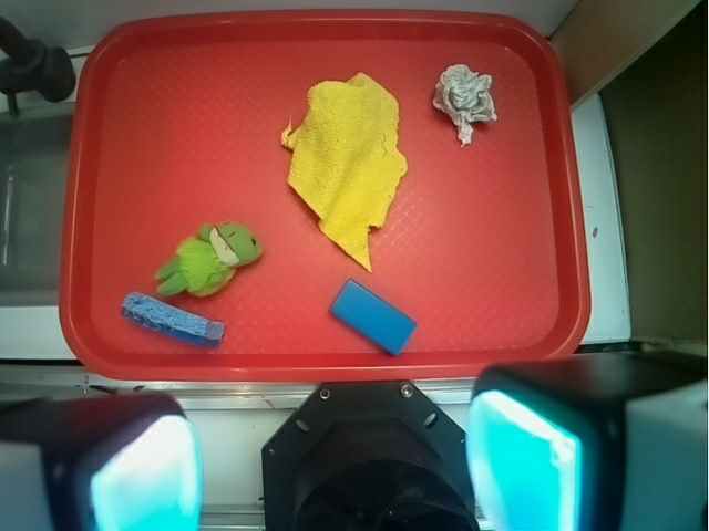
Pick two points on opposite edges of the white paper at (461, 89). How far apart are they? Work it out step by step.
Physical size ≈ 5.4 cm
Opposite edges: (447, 69), (485, 122)
Size in the image = √((485 - 447)² + (122 - 69)²) = 65 px
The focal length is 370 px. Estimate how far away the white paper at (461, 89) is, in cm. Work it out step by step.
Depth = focal length · physical size / size in the image = 370 · 5.4 / 65 = 30.7 cm
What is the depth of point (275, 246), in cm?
29.3
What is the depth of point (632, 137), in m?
0.287
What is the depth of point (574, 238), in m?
0.285
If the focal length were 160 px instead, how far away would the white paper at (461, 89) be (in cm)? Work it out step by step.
Depth = focal length · physical size / size in the image = 160 · 5.4 / 65 = 13.3 cm
